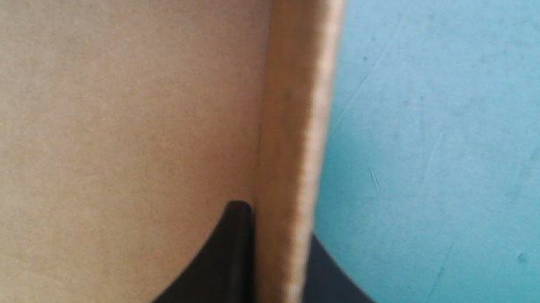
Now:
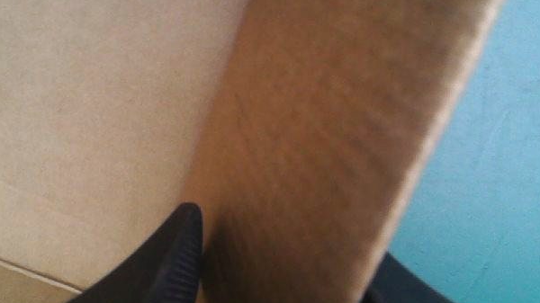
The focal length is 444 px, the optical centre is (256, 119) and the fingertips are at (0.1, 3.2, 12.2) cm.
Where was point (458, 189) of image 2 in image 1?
[409, 203]
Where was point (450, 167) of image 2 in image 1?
[400, 185]
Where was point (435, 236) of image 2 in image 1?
[394, 246]
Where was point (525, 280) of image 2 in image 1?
[479, 281]
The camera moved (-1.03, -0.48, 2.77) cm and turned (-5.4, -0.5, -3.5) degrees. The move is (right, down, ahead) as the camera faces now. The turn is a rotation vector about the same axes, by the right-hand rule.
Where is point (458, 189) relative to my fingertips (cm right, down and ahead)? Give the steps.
In image 1: (409, 203)
Lens distortion: small
With the camera's turn undone = (409, 203) rotated by (5.4, 0.5, 3.5) degrees = (407, 170)
Shift in x = 407 - 458 = -51 px
Pixels from centre = 407 - 256 = 151 px
Depth = (focal length * move right - pixels from centre * move ahead) / shift = (444 * (-1.03) - 151 * 2.77) / (-51) = (-457.32 - 418.27) / (-51) = -875.59 / (-51) = 17.2 cm
Right of the camera = (x - centre x) * depth / focal length = (458 - 256) * 17.2 / 444 = 7.8 cm
Down from the camera = (y - centre y) * depth / focal length = (189 - 119) * 17.2 / 444 = 2.7 cm
Offset = (right, down, depth) - fingertips = (7.8, 2.7, 17.2) - (0.1, 3.2, 12.2) = (7.7, -0.5, 5.0) cm
Between the fingers? no
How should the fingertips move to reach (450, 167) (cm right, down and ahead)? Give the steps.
In image 1: (400, 185)
Lens distortion: small
With the camera's turn undone = (400, 185) rotated by (5.4, 0.5, 3.5) degrees = (400, 152)
Shift in x = 400 - 450 = -50 px
Pixels from centre = 400 - 256 = 144 px
Depth = (focal length * move right - pixels from centre * move ahead) / shift = (444 * (-1.03) - 144 * 2.77) / (-50) = (-457.32 - 398.88) / (-50) = -856.2 / (-50) = 17.1 cm
Right of the camera = (x - centre x) * depth / focal length = (450 - 256) * 17.1 / 444 = 7.5 cm
Down from the camera = (y - centre y) * depth / focal length = (167 - 119) * 17.1 / 444 = 1.8 cm
Offset = (right, down, depth) - fingertips = (7.5, 1.8, 17.1) - (0.1, 3.2, 12.2) = (7.4, -1.4, 4.9) cm
Between the fingers? no
